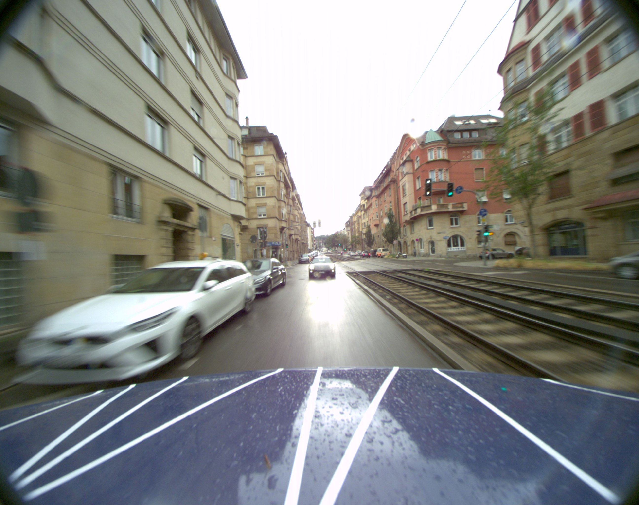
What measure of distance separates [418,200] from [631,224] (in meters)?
26.3

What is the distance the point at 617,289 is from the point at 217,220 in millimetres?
18508

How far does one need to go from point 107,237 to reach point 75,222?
96cm

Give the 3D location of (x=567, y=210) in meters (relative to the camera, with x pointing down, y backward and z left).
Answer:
(-2.92, -14.77, -16.25)

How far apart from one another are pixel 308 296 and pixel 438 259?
27.9m

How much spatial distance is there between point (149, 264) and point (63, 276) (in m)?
2.81

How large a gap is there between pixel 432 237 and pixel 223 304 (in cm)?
3573

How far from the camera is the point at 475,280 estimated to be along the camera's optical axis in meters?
11.1

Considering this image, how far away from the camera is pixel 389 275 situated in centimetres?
1583

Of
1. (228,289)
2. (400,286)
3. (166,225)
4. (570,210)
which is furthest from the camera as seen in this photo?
(570,210)

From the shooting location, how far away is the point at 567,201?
1475 centimetres

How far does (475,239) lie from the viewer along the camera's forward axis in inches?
1333

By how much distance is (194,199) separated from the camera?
1195 centimetres

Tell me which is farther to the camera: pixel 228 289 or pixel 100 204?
pixel 100 204

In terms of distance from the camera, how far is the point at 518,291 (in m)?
8.01

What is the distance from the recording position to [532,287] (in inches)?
324

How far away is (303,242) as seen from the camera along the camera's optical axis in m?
78.4

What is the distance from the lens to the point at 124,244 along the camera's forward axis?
24.8 ft

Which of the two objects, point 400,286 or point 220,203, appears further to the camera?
point 220,203

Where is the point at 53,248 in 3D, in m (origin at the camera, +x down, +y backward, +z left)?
(-0.16, -5.44, 6.47)

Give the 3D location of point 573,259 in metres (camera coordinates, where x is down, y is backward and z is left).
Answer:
(0.29, -14.64, -16.51)

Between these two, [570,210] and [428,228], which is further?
[428,228]

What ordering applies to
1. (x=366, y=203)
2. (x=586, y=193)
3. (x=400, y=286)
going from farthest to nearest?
1. (x=366, y=203)
2. (x=586, y=193)
3. (x=400, y=286)
